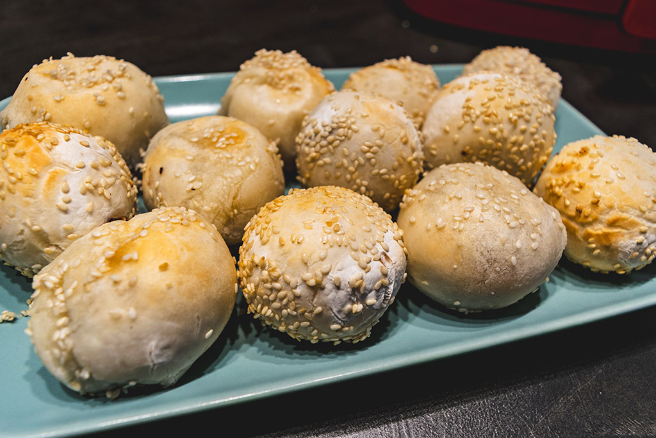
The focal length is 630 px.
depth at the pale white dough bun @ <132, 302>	17 centimeters
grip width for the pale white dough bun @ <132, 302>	6 centimeters
